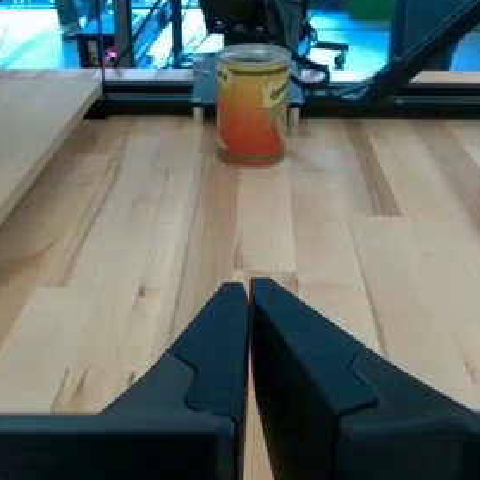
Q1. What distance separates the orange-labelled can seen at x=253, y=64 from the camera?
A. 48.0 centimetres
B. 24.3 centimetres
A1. A. 48.0 centimetres

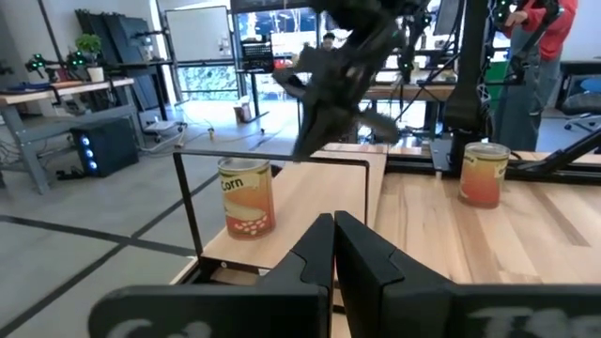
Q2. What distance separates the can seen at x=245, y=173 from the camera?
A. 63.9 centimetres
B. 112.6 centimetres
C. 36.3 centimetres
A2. C. 36.3 centimetres

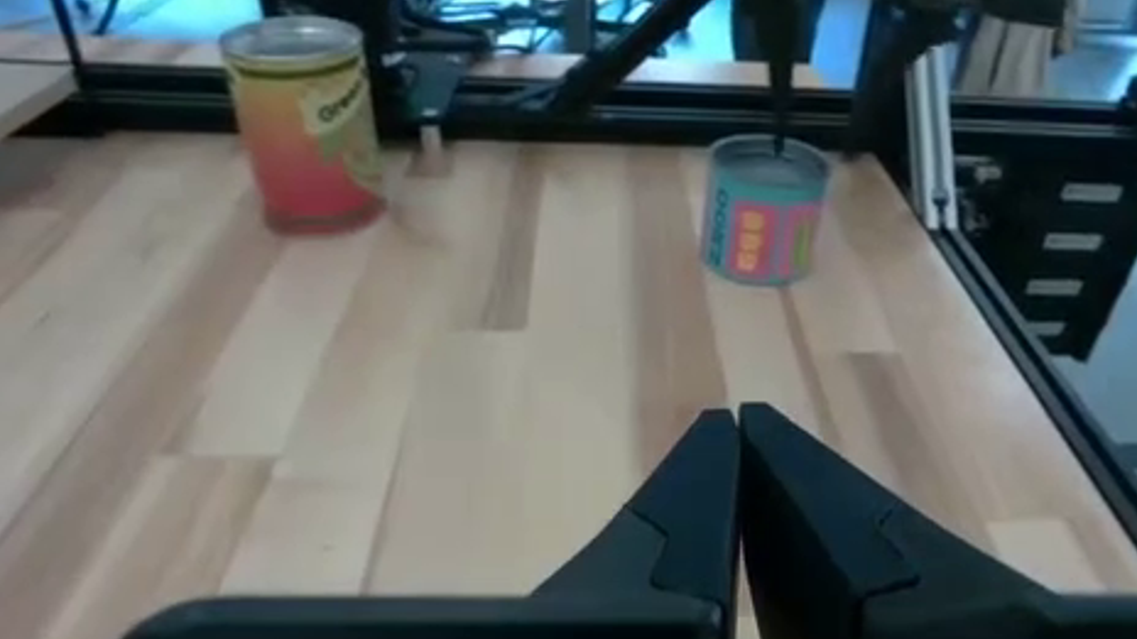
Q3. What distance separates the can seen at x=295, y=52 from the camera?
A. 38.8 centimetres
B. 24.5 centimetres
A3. A. 38.8 centimetres

